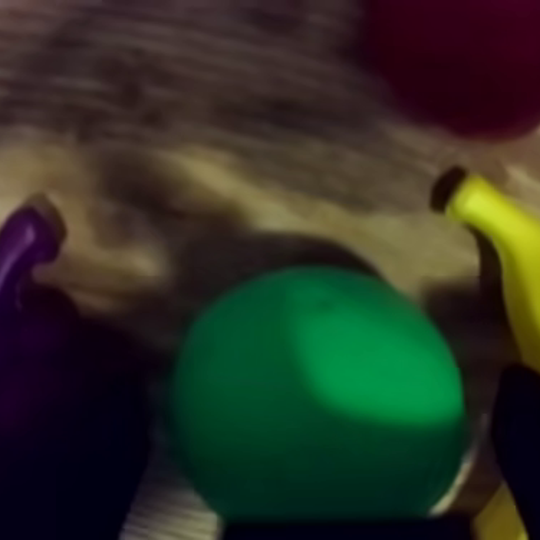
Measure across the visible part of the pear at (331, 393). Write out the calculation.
Real span ≈ 6.3 cm
Edges: (169, 396), (462, 391)
Span in the image = √((462 - 169)² + (396 - 391)²) = 293 px
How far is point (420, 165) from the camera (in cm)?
14.5
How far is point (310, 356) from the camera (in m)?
0.10
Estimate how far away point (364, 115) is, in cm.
14.1
